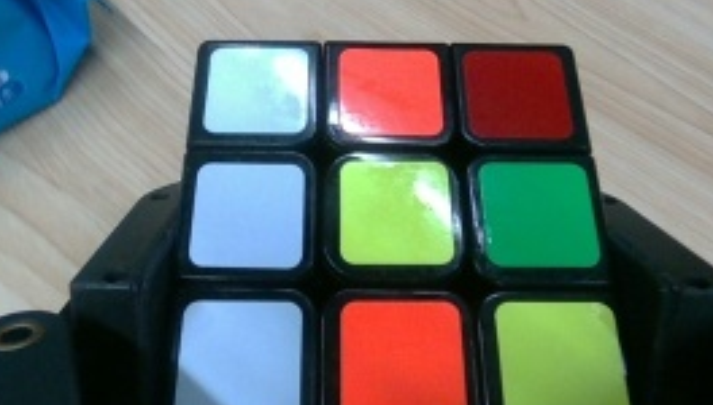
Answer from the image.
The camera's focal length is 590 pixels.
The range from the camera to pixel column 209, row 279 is 78 mm.
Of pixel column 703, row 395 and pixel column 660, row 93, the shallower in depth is pixel column 703, row 395.
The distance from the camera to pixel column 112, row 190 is 169 mm.
